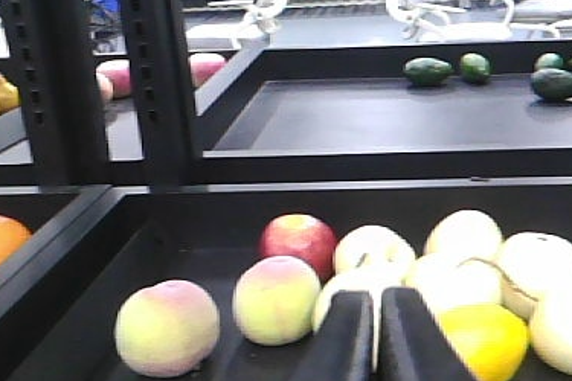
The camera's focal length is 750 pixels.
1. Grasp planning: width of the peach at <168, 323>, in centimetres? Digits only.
8.1
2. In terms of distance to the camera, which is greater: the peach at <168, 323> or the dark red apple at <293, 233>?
dark red apple
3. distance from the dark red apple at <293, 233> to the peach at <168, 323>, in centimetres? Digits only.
16.3
